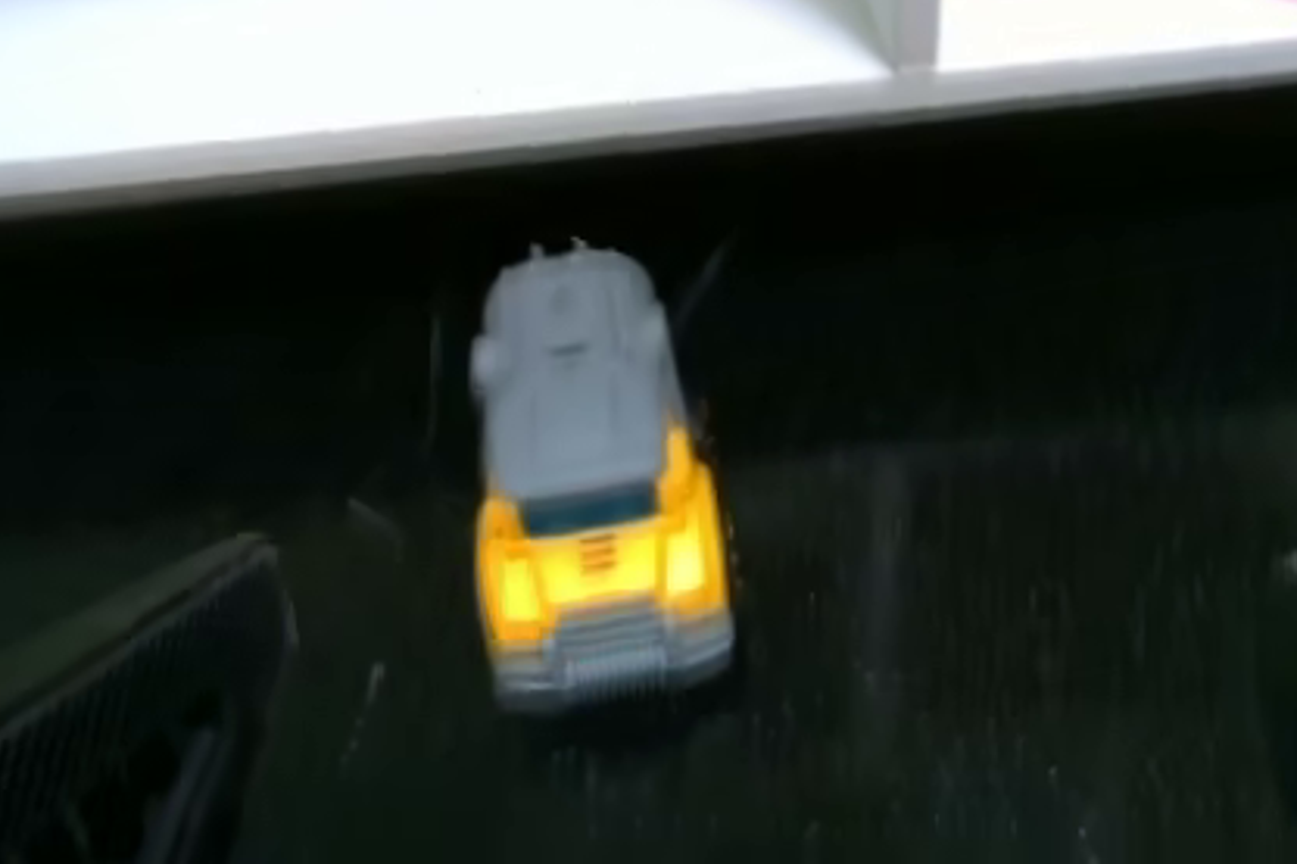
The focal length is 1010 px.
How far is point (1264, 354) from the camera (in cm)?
33.5
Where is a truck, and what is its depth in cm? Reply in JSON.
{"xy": [600, 566], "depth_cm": 22.7}
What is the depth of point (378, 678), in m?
0.268
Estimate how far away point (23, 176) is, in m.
0.300
